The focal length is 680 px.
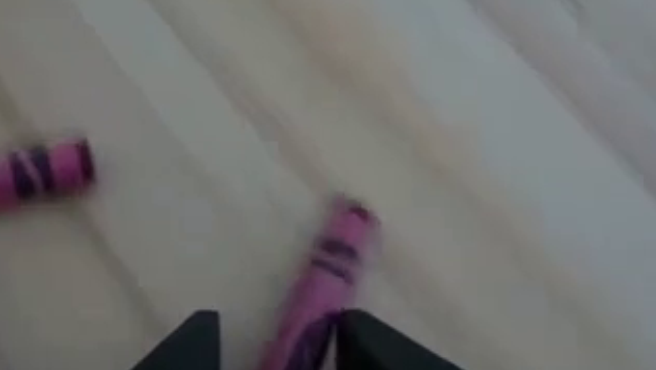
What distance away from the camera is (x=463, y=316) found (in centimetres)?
12.2

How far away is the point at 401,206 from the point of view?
0.127 metres

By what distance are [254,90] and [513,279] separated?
5.9cm

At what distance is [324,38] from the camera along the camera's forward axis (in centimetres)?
13.7

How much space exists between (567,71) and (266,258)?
0.076 m

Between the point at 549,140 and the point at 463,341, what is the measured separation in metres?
0.045

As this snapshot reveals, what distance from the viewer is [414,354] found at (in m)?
0.090

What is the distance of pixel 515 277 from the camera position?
5.01 inches

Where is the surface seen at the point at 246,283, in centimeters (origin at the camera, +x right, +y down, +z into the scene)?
(-1.4, 1.7, 11.4)

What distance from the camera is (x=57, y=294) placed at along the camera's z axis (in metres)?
0.105

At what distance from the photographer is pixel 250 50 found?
0.132 m

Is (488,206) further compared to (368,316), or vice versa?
(488,206)

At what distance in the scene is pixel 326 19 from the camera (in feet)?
0.457

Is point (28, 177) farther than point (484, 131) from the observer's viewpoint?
No

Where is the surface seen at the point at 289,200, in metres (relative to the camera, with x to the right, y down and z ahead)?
(-0.007, 0.003, 0.122)

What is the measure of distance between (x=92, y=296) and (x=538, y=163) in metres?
0.087

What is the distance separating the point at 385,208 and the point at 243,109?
0.032 m

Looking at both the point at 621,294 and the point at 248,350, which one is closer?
the point at 248,350

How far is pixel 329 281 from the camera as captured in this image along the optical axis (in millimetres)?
114

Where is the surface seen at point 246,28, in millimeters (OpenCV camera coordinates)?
(-17, -31, 134)

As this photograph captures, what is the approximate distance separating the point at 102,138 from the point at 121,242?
2.0 centimetres
